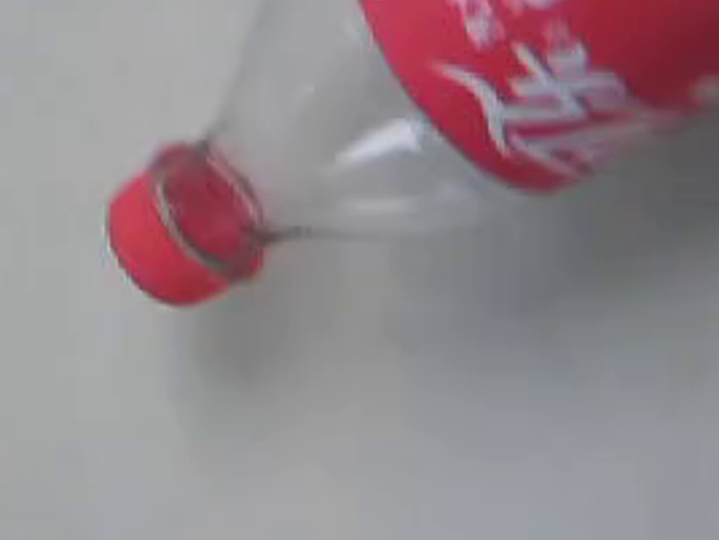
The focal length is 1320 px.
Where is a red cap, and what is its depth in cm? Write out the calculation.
Location: (183, 224)
Edges: (137, 178), (233, 283)
Span in pixels = sqrt((233 - 137)^2 + (283 - 178)^2) = 142 px
Actual span: about 2.8 cm
Depth = focal length * actual span / span in pixels = 1320 * 2.8 / 142 = 26.0 cm
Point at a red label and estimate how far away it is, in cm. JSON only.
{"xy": [545, 12], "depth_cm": 18.5}
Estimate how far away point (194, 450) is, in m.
0.339
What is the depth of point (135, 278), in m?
0.264
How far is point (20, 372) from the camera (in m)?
0.359
